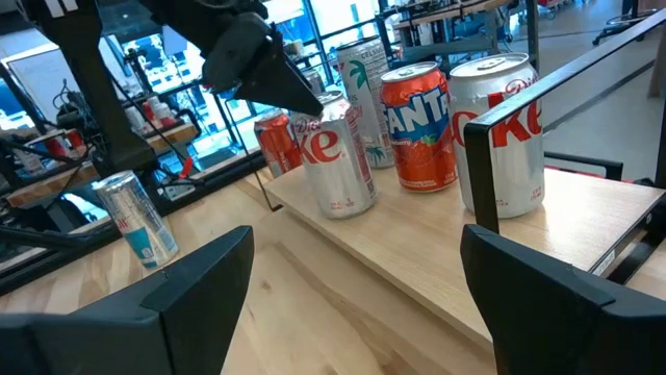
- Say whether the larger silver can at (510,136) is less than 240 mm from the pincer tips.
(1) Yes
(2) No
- 1
